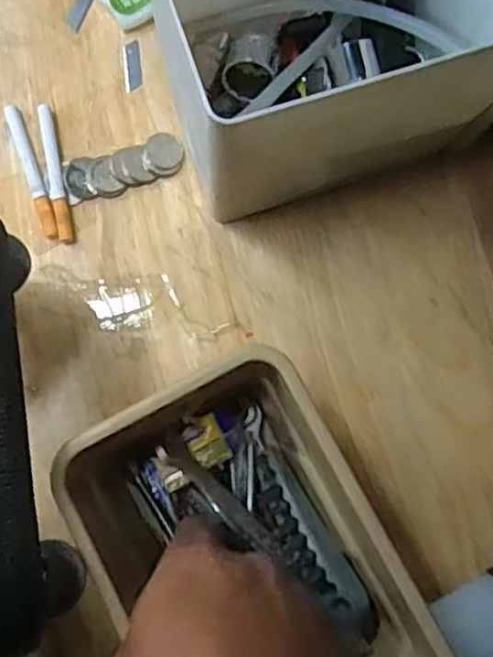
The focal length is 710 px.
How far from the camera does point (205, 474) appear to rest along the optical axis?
0.347m

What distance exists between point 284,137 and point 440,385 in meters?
0.184

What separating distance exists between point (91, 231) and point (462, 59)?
0.737 feet

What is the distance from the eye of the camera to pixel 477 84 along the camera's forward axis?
30.6cm

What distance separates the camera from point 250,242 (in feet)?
1.334

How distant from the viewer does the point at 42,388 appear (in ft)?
1.278

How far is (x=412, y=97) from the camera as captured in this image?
295 mm

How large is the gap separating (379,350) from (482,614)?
0.451ft

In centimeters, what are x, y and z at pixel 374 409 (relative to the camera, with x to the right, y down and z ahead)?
(7.0, 4.4, 40.5)

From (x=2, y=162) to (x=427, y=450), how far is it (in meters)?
0.292

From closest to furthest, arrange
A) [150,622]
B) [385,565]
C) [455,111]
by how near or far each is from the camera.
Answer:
[150,622] < [385,565] < [455,111]

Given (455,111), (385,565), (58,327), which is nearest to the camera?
(385,565)

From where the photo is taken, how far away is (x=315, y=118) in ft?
0.916

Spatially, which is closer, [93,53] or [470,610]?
[470,610]

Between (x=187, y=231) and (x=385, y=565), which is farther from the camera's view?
(x=187, y=231)

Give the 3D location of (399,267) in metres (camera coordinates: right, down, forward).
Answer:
(0.086, -0.035, 0.408)

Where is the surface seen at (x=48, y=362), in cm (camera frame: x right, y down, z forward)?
(-11.0, 1.9, 39.1)

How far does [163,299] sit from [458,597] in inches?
8.41

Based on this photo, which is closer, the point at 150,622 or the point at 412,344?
the point at 150,622

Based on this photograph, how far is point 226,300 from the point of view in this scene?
1.327ft

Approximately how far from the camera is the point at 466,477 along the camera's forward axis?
398 mm

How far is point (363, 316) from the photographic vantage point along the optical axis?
0.407m

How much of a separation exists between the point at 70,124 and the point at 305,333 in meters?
0.184
